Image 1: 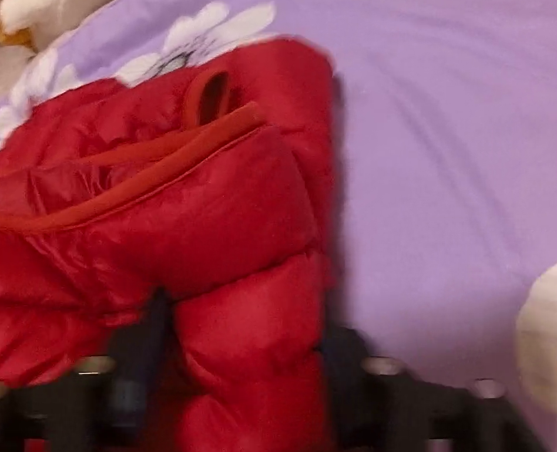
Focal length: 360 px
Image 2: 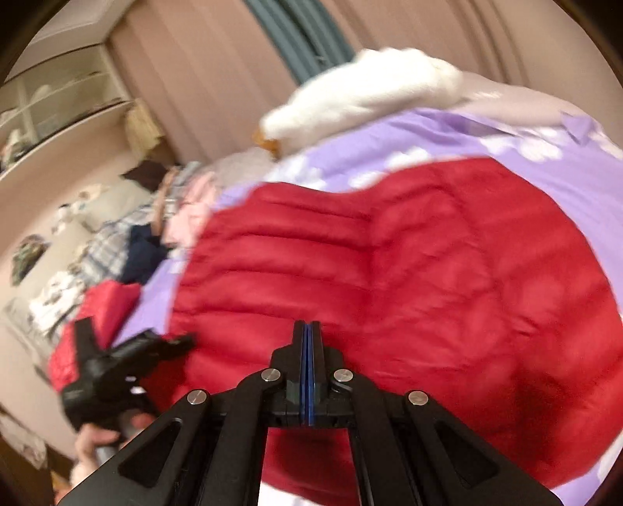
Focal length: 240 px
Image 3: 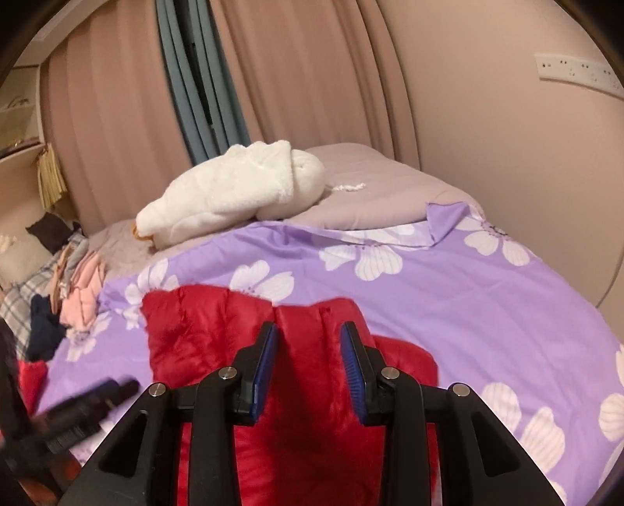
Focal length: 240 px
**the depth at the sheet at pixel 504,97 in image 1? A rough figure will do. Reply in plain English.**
The camera is separated from the sheet at pixel 504,97 in image 1 by 15 centimeters.

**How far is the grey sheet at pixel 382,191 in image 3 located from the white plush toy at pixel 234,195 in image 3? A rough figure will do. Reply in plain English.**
The direct distance between the grey sheet at pixel 382,191 in image 3 and the white plush toy at pixel 234,195 in image 3 works out to 36 centimeters.

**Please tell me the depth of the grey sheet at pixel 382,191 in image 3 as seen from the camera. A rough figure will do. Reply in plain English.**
The photo places the grey sheet at pixel 382,191 in image 3 at a depth of 55 centimeters.

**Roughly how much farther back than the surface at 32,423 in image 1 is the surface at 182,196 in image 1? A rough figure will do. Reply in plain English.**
Relative to the surface at 32,423 in image 1, the surface at 182,196 in image 1 is further back by 4 centimeters.

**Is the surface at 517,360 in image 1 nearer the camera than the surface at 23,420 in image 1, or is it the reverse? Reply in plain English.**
Of the surface at 517,360 in image 1 and the surface at 23,420 in image 1, the shallower in depth is the surface at 23,420 in image 1.

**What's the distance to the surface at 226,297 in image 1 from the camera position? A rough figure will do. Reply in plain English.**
The surface at 226,297 in image 1 is at a depth of 10 centimeters.

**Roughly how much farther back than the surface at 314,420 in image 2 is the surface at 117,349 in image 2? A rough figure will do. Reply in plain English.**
From the viewpoint, the surface at 117,349 in image 2 is farther than the surface at 314,420 in image 2 by approximately 7 centimeters.

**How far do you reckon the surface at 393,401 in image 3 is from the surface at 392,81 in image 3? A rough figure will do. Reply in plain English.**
The distance from the surface at 393,401 in image 3 to the surface at 392,81 in image 3 is 146 centimeters.

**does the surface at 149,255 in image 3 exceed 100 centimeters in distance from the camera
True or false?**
false

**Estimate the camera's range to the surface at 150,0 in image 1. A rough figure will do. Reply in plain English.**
Relative to the camera, the surface at 150,0 in image 1 sits at a depth of 37 centimeters.

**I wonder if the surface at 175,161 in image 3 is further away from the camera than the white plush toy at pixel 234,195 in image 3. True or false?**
true

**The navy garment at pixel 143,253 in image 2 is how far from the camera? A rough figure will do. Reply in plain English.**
The range from the camera to the navy garment at pixel 143,253 in image 2 is 66 centimeters.

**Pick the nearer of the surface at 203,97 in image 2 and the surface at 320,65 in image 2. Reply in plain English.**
When the surface at 203,97 in image 2 and the surface at 320,65 in image 2 are compared by distance to the camera, the closer is the surface at 320,65 in image 2.

